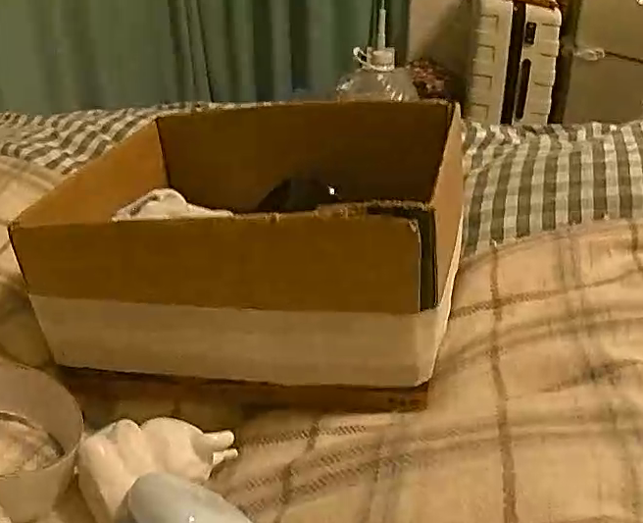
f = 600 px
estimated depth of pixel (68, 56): 156.4 centimetres
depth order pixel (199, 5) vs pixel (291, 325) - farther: Pixel (199, 5)
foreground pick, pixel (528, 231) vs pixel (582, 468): Pixel (582, 468)
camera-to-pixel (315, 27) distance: 232.1 centimetres
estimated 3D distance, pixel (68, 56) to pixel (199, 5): 87.3 centimetres
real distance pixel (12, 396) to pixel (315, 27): 228.5 centimetres
